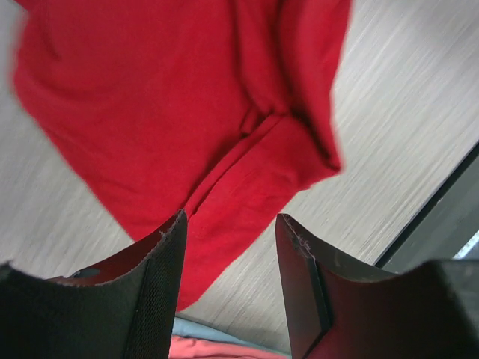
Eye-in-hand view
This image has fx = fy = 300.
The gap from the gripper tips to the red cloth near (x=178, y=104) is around 6 inches.
